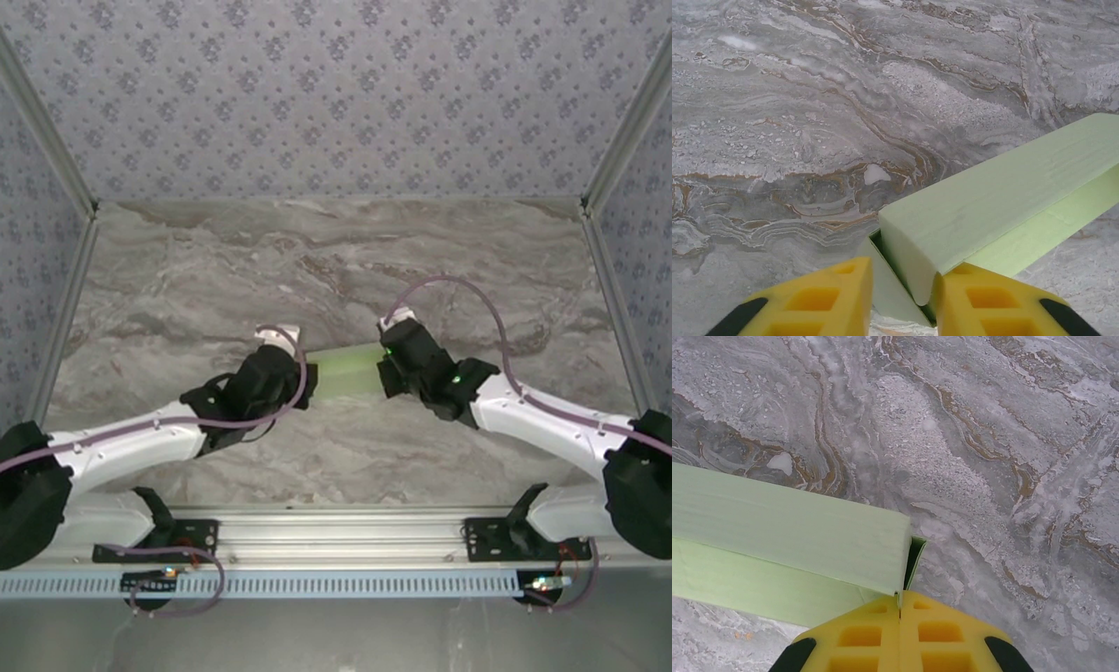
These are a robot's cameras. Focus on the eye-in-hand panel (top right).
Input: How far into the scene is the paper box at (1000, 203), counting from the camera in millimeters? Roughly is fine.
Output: approximately 94 mm
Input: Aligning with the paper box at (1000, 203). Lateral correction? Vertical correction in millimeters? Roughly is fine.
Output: 33 mm to the right, 20 mm up
